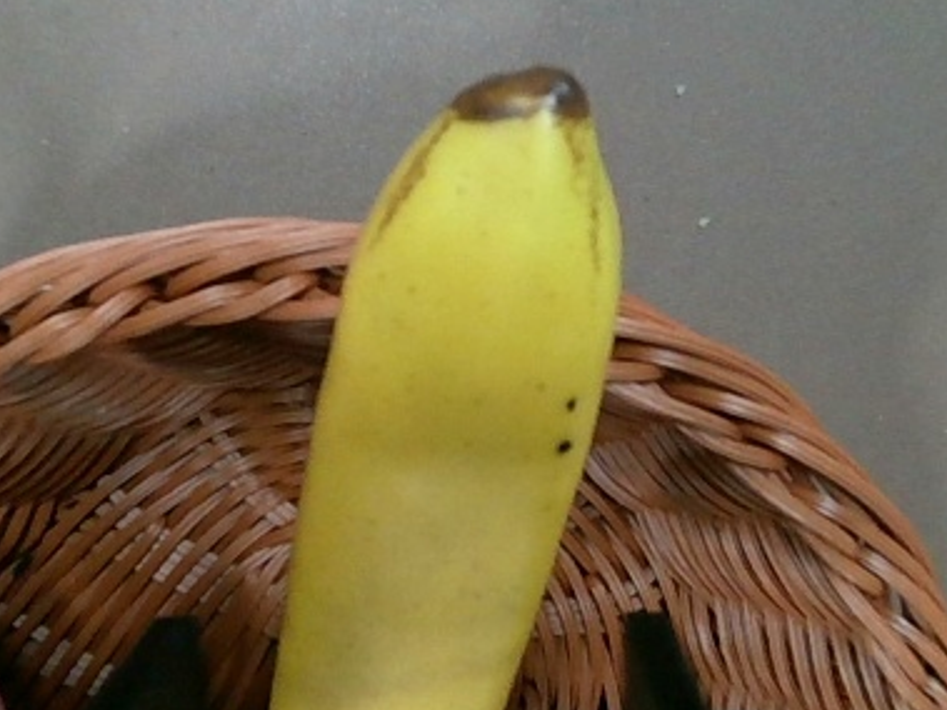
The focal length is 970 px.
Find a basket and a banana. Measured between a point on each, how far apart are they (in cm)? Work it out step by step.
Basket: pixel (66, 433), depth ≈ 17.4 cm
Banana: pixel (461, 393), depth ≈ 10.4 cm
Difference across the image ≈ 7.4 cm
Depth difference = 17.4 − 10.4 = 7.0 cm
Total distance = √(difference across the image² + depth difference²) = √(7.4² + 7.0²) = 10.2 cm
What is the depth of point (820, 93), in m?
0.212
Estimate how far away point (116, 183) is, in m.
0.201
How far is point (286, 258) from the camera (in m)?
0.140
